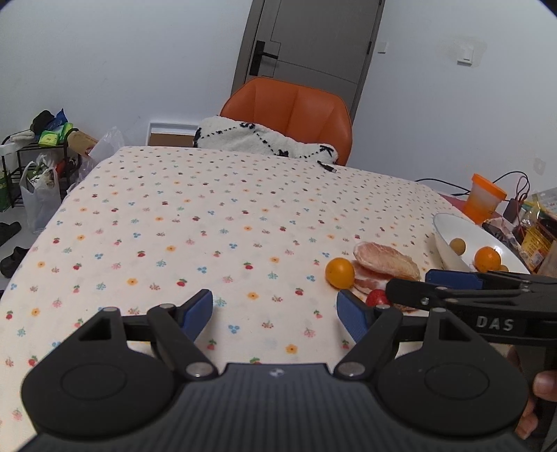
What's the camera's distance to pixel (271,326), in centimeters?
approx. 16.6 cm
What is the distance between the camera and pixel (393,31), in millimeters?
approx. 1190 mm
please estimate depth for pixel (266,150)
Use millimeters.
approx. 804 mm
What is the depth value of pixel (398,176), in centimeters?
approx. 131.9 cm
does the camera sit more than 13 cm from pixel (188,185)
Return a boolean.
true
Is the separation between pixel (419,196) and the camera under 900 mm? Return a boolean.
true
